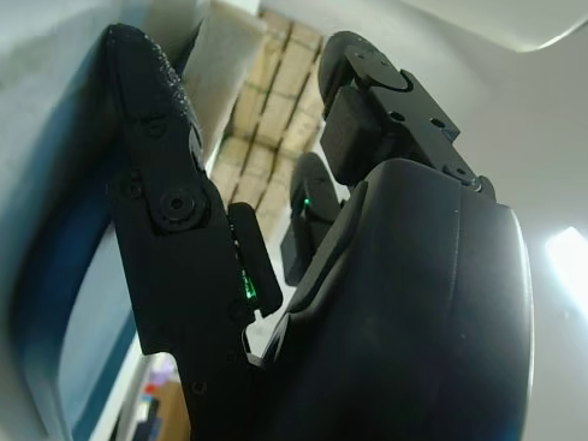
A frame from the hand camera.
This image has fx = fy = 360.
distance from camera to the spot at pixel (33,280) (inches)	3.4
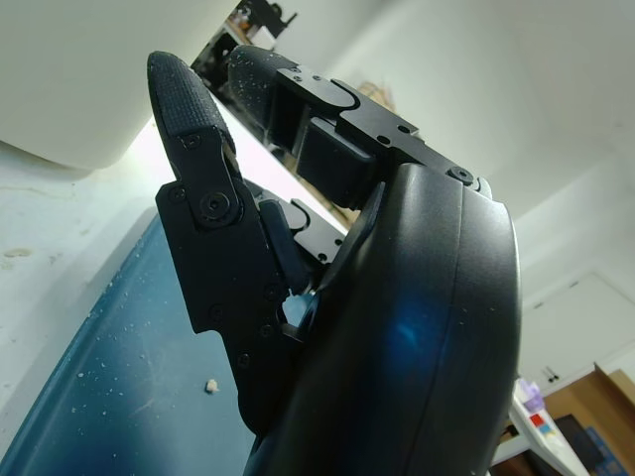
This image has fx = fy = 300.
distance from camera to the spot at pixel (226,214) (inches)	2.8
